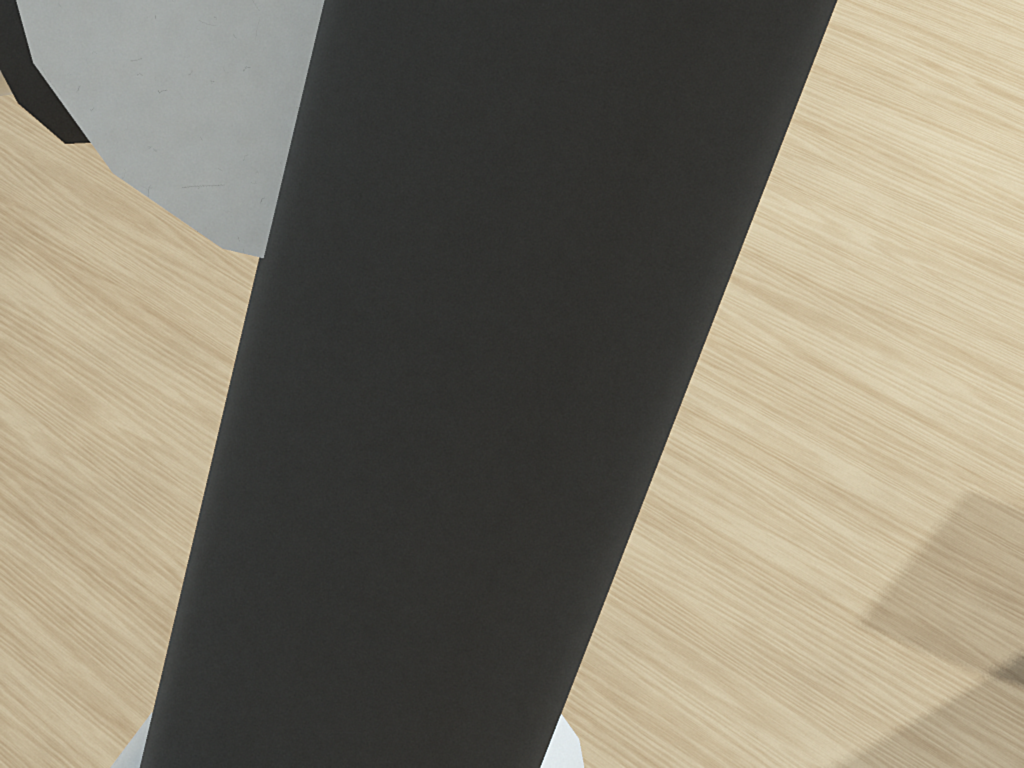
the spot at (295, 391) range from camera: 0.374 m
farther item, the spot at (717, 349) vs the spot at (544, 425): the spot at (717, 349)
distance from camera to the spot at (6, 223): 1.051 m
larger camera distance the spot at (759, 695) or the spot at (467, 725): the spot at (759, 695)
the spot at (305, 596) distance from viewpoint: 0.390 m
